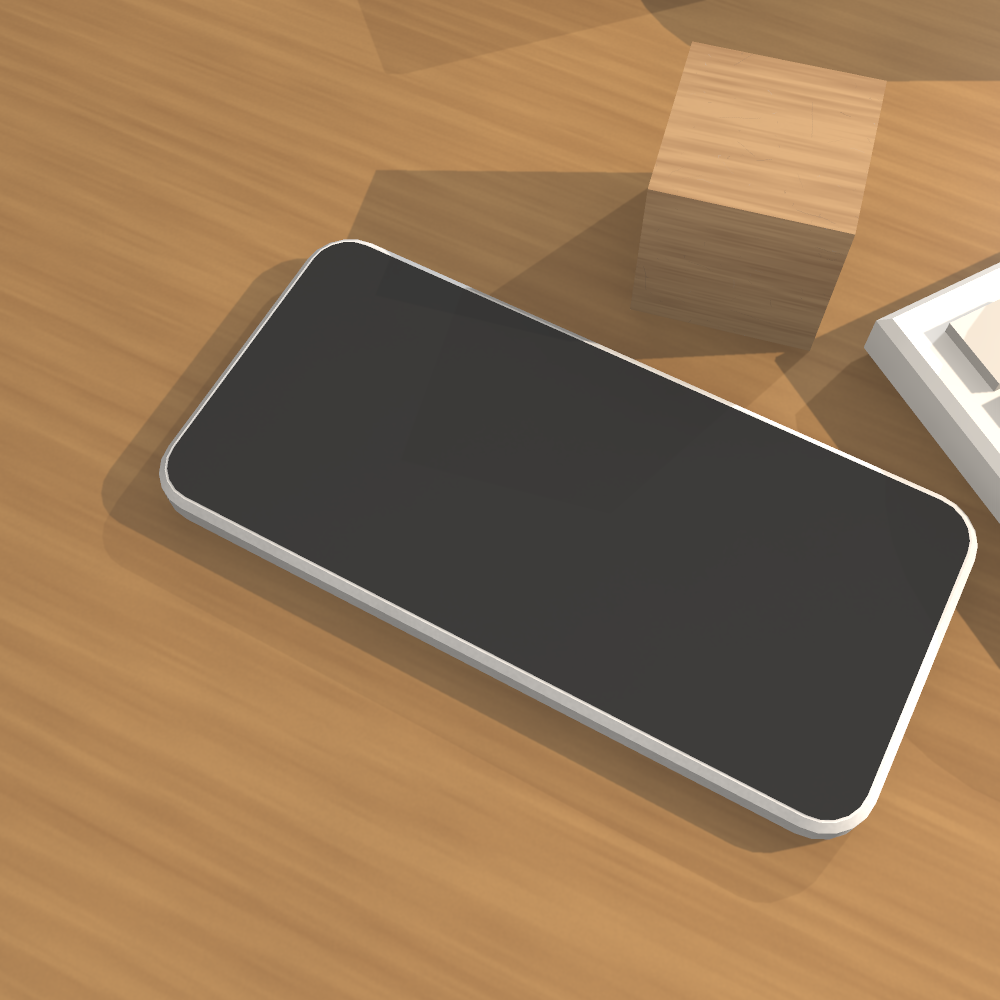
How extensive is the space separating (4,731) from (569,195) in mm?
165

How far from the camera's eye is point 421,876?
0.219 m

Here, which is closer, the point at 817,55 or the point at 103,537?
the point at 103,537

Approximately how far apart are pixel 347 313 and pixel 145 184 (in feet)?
0.215

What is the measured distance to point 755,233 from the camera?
239mm

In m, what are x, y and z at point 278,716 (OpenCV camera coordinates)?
(-0.041, 0.040, 0.232)

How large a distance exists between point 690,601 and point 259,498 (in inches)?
3.35

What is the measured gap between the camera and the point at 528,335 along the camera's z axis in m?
0.259

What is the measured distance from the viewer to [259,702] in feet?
0.766

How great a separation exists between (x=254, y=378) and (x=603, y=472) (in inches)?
2.91

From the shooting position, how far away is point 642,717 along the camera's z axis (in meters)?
0.223

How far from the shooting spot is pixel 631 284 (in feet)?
0.901

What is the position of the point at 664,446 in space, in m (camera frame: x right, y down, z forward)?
(0.033, -0.011, 0.247)

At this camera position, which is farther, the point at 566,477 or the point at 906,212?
the point at 906,212

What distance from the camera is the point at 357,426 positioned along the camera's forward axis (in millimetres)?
250

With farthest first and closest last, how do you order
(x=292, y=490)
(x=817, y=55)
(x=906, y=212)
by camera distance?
(x=817, y=55)
(x=906, y=212)
(x=292, y=490)

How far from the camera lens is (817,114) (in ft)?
0.801

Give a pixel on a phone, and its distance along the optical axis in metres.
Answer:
(583, 530), 0.240 metres
